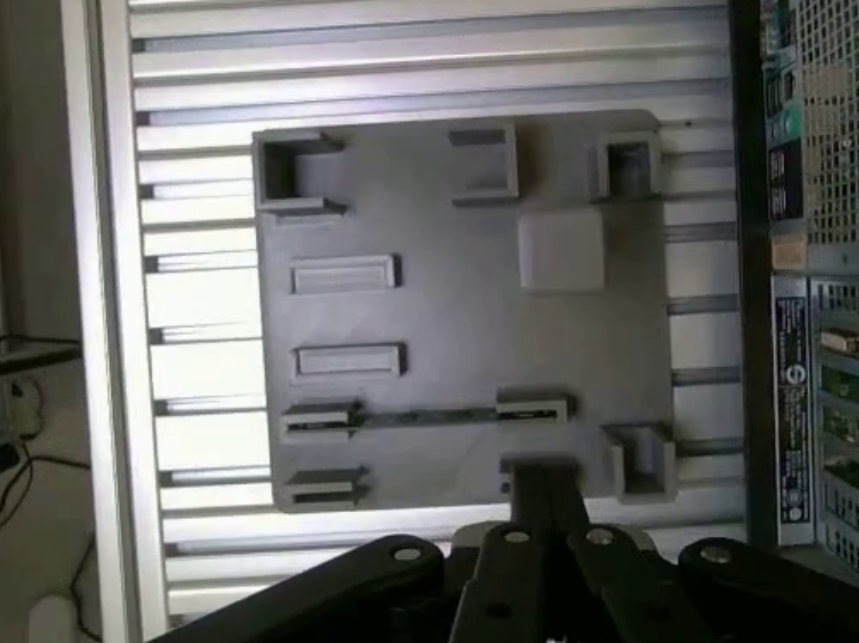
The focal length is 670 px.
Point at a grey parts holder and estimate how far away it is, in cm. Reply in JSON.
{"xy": [465, 319], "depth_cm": 35.8}
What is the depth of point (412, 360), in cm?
35.9
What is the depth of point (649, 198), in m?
0.349
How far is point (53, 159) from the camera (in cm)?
117.9
